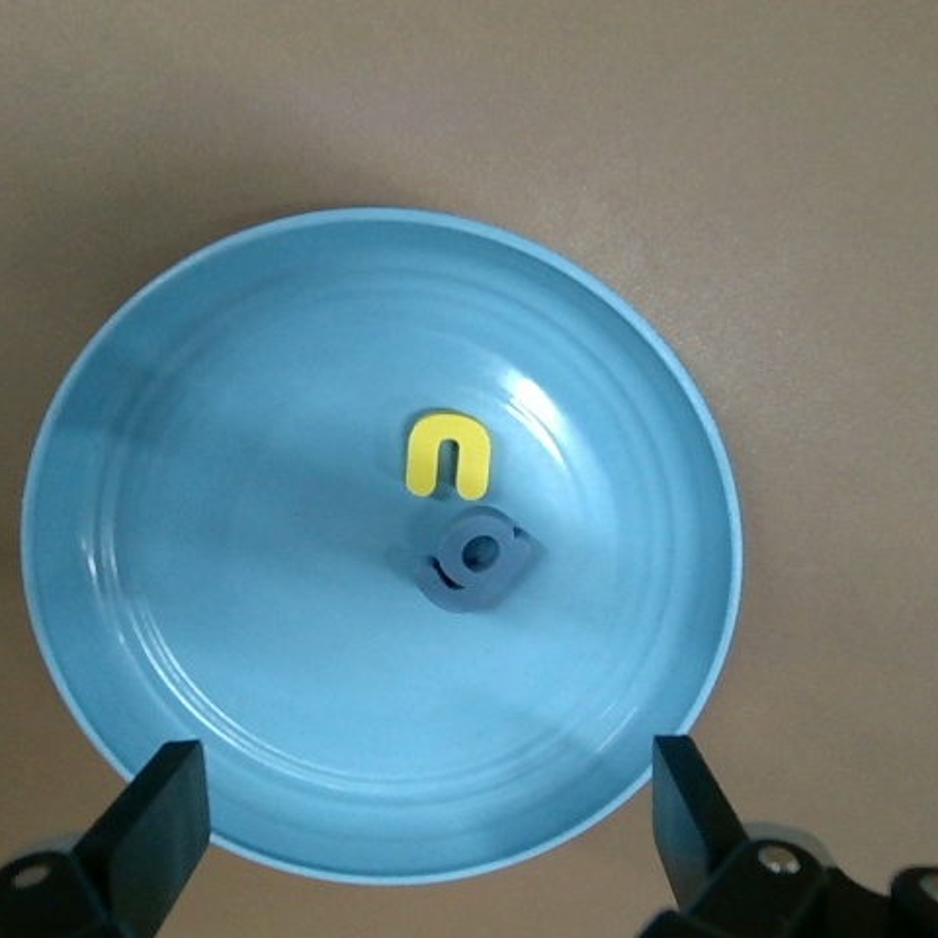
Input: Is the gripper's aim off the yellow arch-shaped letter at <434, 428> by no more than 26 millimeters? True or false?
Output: false
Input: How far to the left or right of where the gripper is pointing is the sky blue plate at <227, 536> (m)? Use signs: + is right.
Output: -0.063
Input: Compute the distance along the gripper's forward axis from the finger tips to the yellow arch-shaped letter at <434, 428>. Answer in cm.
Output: 5.5
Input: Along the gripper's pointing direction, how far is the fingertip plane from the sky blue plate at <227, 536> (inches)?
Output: 2.5
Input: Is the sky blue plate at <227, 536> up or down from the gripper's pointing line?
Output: up
